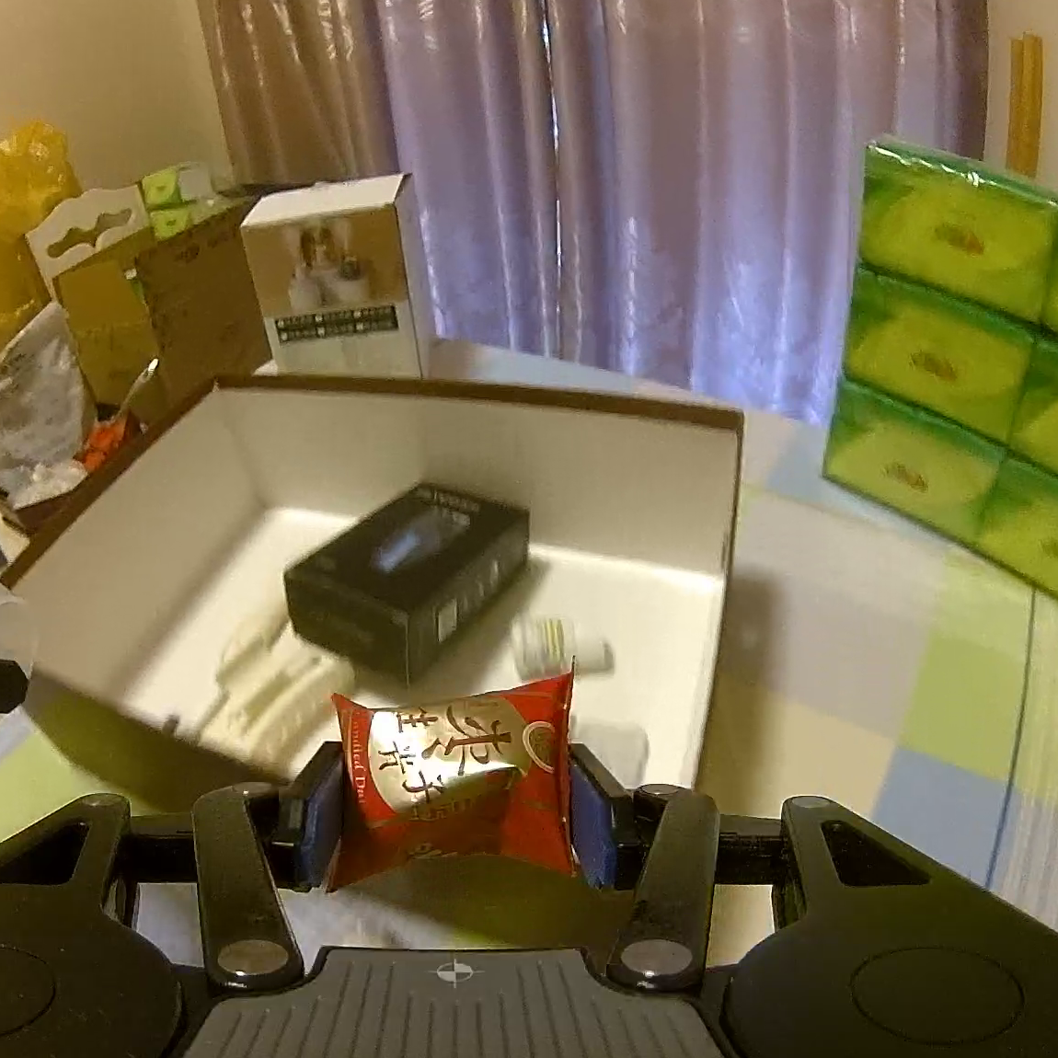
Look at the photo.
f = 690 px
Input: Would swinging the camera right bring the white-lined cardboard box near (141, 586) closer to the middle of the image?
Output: no
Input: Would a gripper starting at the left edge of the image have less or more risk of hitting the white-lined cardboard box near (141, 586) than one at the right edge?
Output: more
